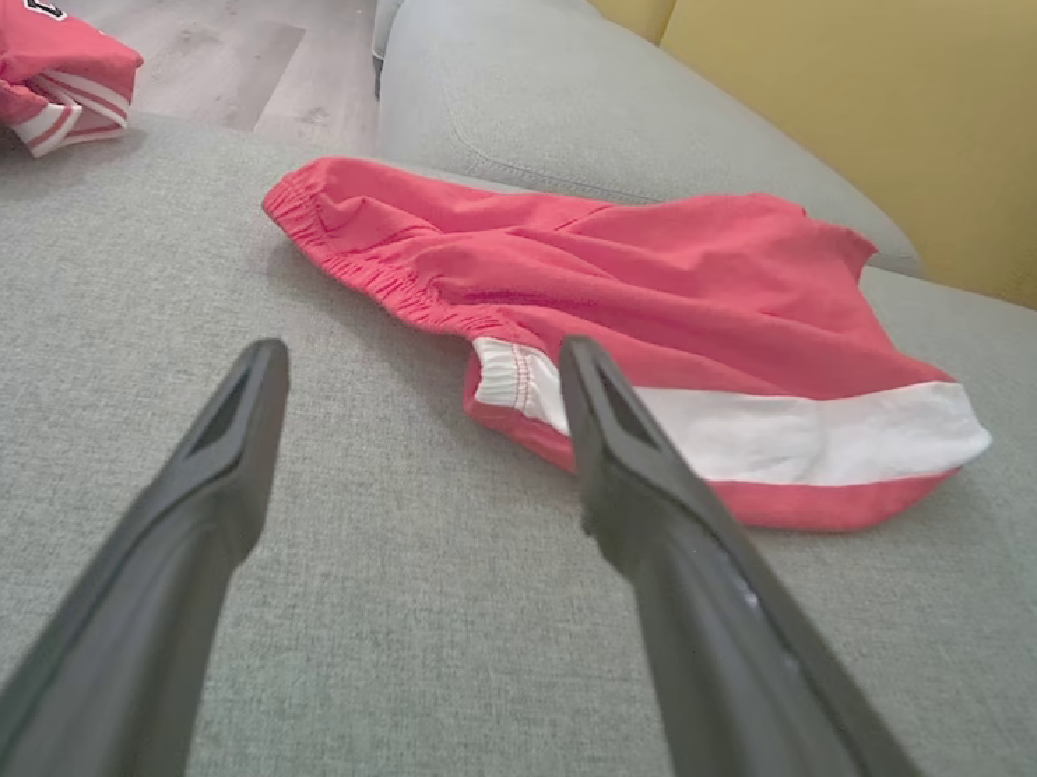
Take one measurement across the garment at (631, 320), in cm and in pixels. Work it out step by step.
Physical span ≈ 29.2 cm
Opposite edges: (264, 208), (984, 429)
Span in pixels = √((984 − 264)² + (429 − 208)²) = 753 px
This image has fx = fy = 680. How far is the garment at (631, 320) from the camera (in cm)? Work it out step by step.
Distance from the camera = focal length × physical span / span in pixels = 680 × 29.2 / 753 = 26.4 cm
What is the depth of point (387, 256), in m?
0.268
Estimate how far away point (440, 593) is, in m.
0.186
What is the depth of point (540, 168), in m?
0.642
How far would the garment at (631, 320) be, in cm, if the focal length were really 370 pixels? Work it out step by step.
Distance from the camera = focal length × physical span / span in pixels = 370 × 29.2 / 753 = 14.3 cm
